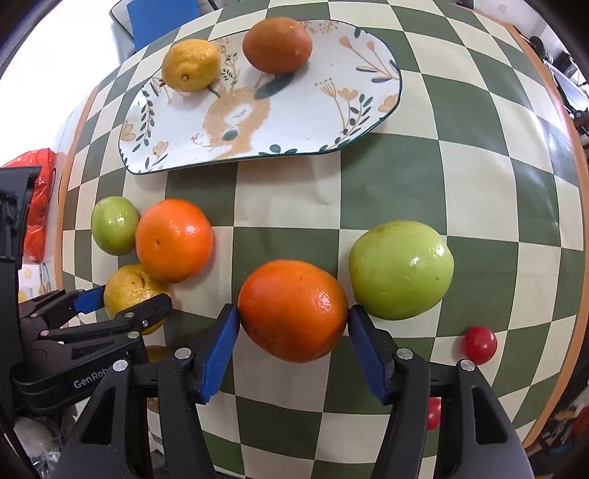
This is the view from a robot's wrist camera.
(1) Give a pixel on a tangerine, and its distance along the optical axis in cm.
Solution: (293, 310), 9.9 centimetres
(2) Check whether the distance from the camera to the plate at (331, 122) is below 6 centimetres. Reply YES or NO.
Solution: NO
